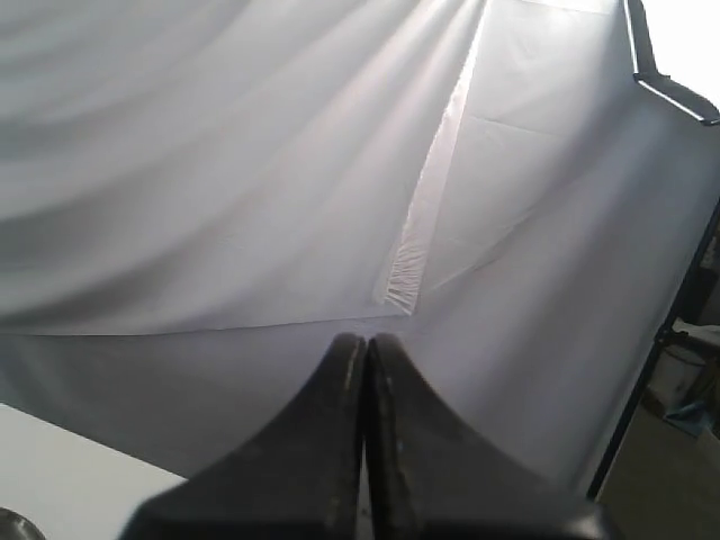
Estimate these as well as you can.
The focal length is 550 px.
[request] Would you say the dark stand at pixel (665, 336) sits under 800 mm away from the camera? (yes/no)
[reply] no
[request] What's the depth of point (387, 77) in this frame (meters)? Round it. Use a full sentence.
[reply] Point (387, 77) is at a depth of 1.10 m.
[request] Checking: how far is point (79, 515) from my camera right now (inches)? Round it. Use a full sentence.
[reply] The camera is separated from point (79, 515) by 31 in.
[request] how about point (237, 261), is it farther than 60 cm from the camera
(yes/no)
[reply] yes
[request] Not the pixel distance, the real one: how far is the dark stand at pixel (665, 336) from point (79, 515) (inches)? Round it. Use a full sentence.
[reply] The distance of the dark stand at pixel (665, 336) from point (79, 515) is about 43 in.
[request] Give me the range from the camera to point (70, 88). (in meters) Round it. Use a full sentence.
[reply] Point (70, 88) sits 1.23 m from the camera.
